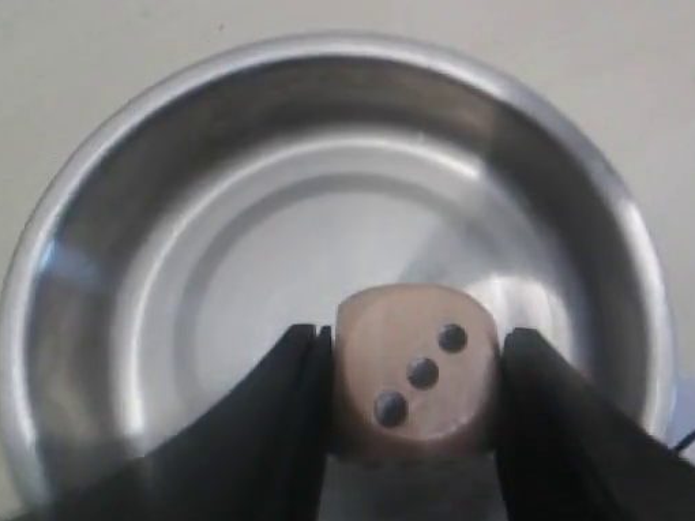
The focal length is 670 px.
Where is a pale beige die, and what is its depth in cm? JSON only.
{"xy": [390, 325], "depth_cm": 11.0}
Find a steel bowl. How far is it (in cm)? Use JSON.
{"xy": [289, 175], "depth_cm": 23.6}
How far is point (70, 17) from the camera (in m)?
0.26
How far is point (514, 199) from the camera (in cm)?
22.6
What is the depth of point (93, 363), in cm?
19.5
